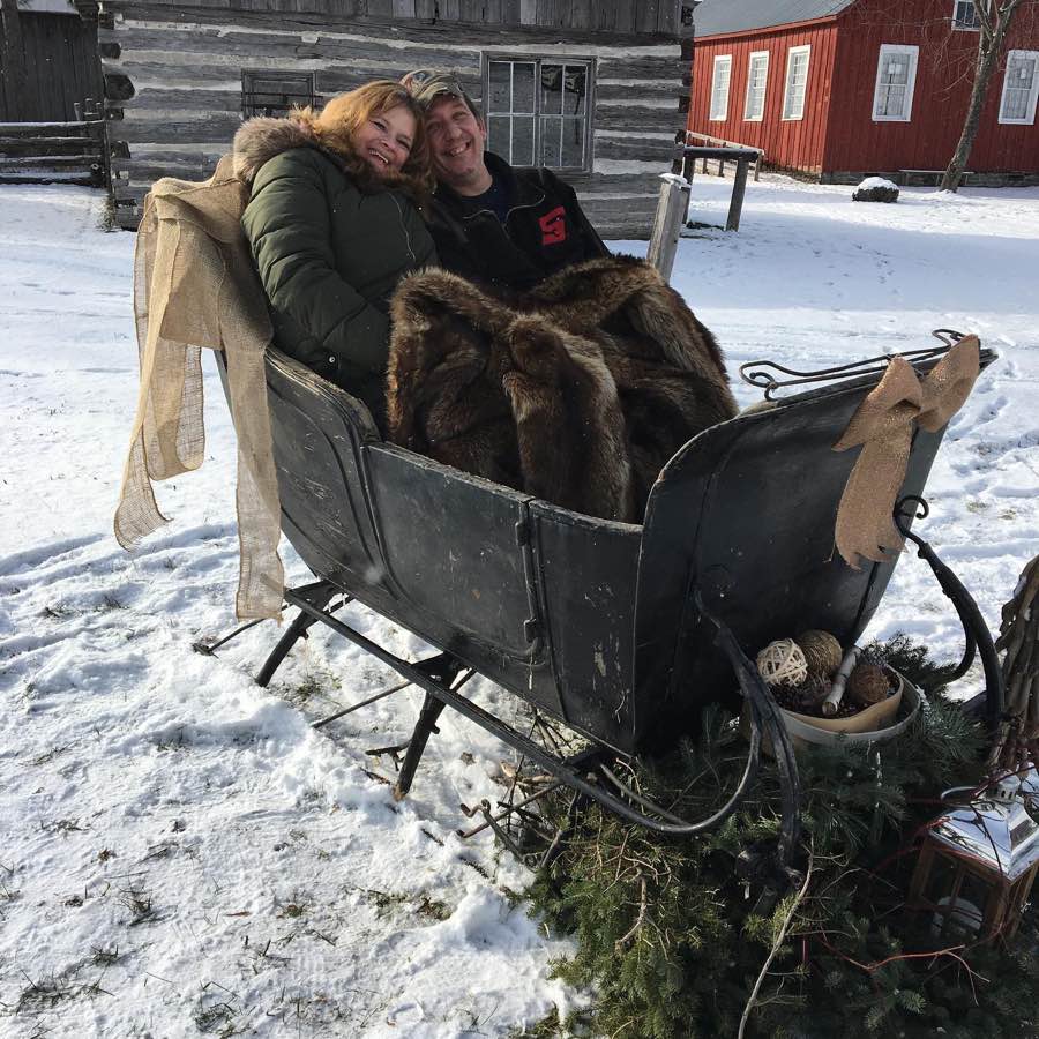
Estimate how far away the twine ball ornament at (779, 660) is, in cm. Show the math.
Edges: (756, 663), (807, 663)
Physical size ≈ 10.3 cm
Apparent size = 807 - 756 = 51 px
Focal length ≈ 970 px
Depth = focal length × physical size / apparent size = 970 × 10.3 / 51 = 195.9 cm
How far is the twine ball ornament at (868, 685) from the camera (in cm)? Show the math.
Edges: (862, 662), (862, 709)
Physical size ≈ 9.8 cm
Apparent size = 709 - 662 = 47 px
Depth = focal length × physical size / apparent size = 970 × 9.8 / 47 = 202.3 cm
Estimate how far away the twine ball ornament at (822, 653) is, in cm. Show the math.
Edges: (801, 651), (843, 651)
Physical size ≈ 8.8 cm
Apparent size = 843 - 801 = 42 px
Depth = focal length × physical size / apparent size = 970 × 8.8 / 42 = 203.2 cm
